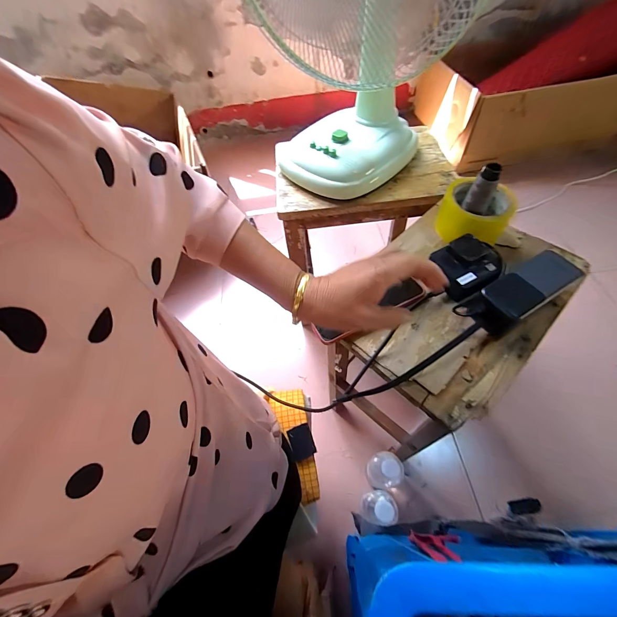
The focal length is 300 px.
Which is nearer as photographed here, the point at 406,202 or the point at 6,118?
the point at 6,118

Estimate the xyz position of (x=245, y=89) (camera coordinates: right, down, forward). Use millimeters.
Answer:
(-299, -1035, 1412)

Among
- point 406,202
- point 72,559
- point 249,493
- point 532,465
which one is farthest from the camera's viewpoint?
point 532,465

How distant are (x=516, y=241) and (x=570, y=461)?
0.54 m

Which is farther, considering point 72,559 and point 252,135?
point 252,135

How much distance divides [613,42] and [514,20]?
408 millimetres

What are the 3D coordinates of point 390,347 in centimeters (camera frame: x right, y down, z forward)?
(10.4, 4.9, 38.2)

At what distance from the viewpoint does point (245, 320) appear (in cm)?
112.1

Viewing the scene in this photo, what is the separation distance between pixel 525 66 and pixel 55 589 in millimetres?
1819

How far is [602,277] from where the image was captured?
984mm

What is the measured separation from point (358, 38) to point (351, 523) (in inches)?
37.80

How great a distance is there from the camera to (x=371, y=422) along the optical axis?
763mm

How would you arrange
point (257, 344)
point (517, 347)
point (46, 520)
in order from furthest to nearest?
point (257, 344)
point (517, 347)
point (46, 520)

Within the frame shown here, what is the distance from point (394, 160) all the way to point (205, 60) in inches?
49.85

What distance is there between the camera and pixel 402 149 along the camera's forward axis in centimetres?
57.8

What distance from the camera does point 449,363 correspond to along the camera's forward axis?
36.2 centimetres

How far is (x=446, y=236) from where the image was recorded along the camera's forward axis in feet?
1.52

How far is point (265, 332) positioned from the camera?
3.684ft

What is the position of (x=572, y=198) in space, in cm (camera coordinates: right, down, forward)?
(100.1, -41.9, 113.3)

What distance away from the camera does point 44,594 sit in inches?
6.47

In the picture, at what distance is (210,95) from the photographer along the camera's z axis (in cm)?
142.7

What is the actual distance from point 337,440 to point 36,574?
657 millimetres

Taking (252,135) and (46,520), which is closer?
(46,520)
